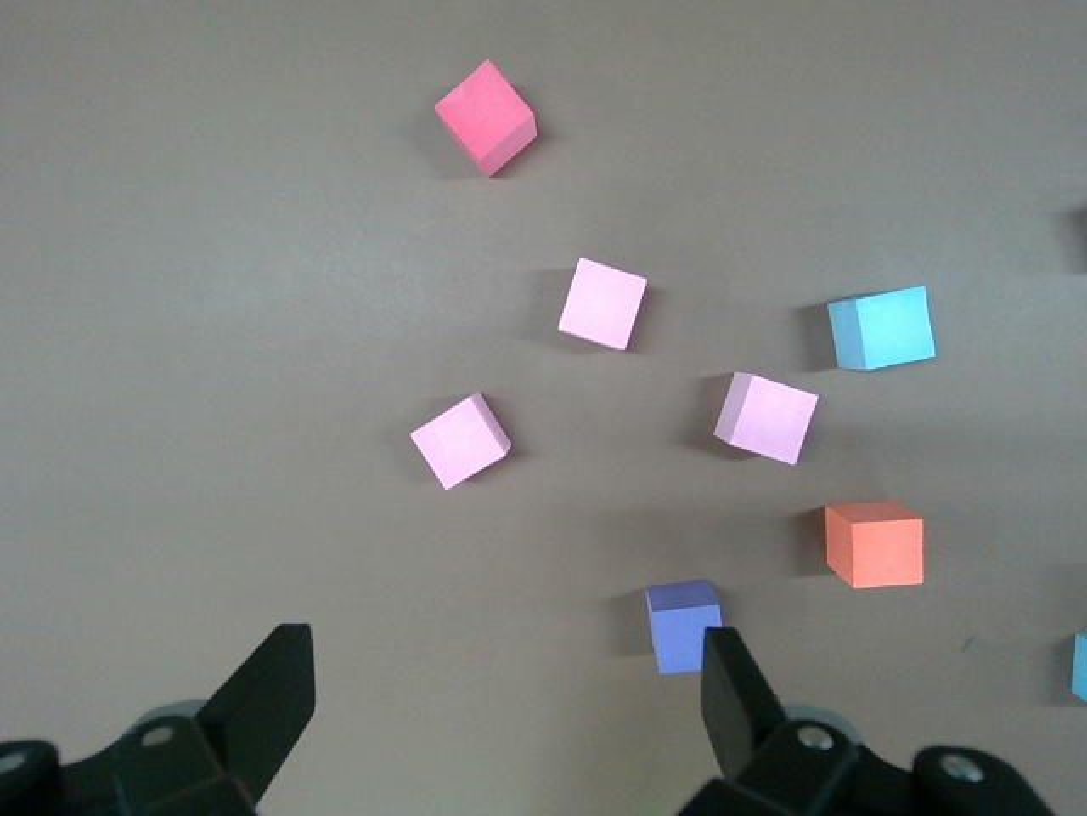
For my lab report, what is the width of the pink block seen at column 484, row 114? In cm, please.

6.3 cm

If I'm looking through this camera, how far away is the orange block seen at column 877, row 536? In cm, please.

57.3 cm

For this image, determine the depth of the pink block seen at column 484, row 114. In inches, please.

21.3 in

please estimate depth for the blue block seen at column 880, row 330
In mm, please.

554 mm

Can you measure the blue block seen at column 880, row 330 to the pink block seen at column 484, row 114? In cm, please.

37.8 cm

